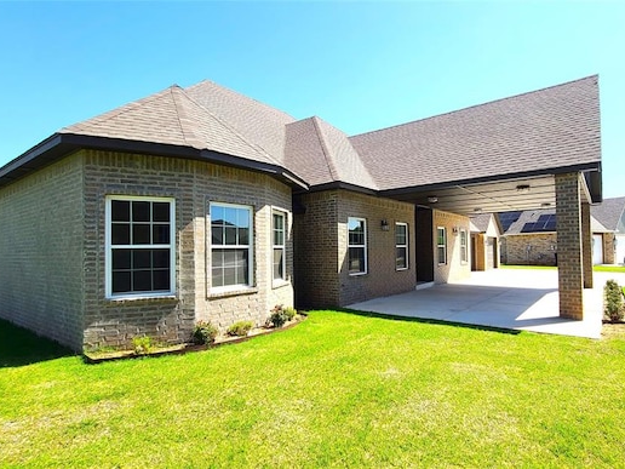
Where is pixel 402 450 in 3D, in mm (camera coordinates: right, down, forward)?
(817, 1951, 3153)

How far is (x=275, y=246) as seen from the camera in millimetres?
9035

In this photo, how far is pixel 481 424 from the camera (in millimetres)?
3589

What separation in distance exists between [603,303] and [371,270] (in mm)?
7014

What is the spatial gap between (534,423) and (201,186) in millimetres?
6241

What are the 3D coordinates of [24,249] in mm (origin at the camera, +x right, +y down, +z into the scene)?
(-6628, 335, 8063)

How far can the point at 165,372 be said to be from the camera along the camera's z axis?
16.8ft

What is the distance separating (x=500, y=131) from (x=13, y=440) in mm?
13434

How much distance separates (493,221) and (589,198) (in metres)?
14.0

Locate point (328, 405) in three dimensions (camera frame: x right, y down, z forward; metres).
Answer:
(0.19, 1.99, 4.06)

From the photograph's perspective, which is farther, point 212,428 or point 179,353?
point 179,353

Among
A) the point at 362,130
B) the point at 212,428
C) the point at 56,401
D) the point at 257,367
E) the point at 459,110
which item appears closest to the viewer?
the point at 212,428

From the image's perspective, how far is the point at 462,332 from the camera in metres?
7.35

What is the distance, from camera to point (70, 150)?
6.22 metres

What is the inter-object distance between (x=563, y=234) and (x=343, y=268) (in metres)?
5.72

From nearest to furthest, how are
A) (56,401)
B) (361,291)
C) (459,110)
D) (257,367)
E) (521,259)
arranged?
(56,401)
(257,367)
(361,291)
(459,110)
(521,259)

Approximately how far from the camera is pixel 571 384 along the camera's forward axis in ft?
15.0

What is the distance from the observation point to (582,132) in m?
9.33

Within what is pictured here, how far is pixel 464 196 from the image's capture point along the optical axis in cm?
1312

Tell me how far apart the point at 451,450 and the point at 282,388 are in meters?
2.17

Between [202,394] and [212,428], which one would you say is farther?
[202,394]

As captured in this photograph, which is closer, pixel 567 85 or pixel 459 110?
pixel 567 85

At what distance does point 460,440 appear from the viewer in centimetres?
330
